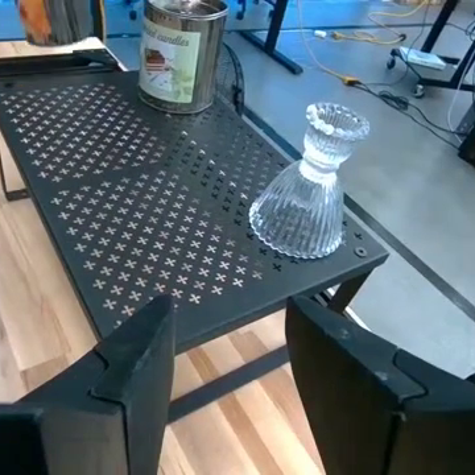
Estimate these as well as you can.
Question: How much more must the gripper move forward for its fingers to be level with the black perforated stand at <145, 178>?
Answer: 23cm

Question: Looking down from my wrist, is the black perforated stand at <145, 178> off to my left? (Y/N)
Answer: Y

